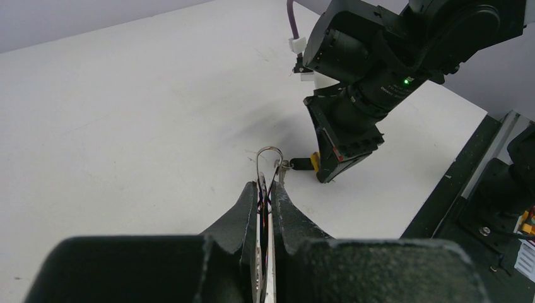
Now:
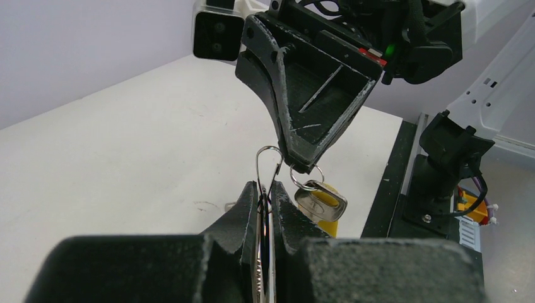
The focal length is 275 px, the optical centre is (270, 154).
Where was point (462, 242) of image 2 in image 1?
[517, 266]
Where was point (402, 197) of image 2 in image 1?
[461, 200]
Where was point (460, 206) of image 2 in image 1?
[526, 227]
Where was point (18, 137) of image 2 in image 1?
[93, 46]
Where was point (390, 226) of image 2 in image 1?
[438, 226]
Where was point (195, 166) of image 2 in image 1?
[252, 113]
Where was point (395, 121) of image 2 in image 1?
[477, 113]
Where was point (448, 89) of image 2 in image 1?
out of view
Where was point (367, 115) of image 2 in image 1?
[446, 99]
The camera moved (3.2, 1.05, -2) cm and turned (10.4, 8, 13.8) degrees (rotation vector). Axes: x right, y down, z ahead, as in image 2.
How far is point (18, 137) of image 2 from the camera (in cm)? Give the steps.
Same point in image 1: (93, 46)
Lens distortion: small
Corrected for the turn = (93, 46) rotated by (-10.4, -8, -13.8) degrees = (25, 143)
Disparity in x = 25 - 18 = 7 px, too small to triangulate
Depth by eye ~ 53.4 cm
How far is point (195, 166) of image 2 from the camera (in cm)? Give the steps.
Same point in image 1: (252, 113)
Lens distortion: small
Corrected for the turn = (252, 113) rotated by (-10.4, -8, -13.8) degrees = (210, 173)
Disparity in x = 210 - 195 = 15 px
Pixels from centre = 210 - 270 = -60 px
Depth = (focal length * move right - pixels from centre * move ahead) / disparity = (275 * 3.2 - (-60) * (-2)) / 15 = (880 - 120) / 15 = 760 / 15 = 50.7 cm
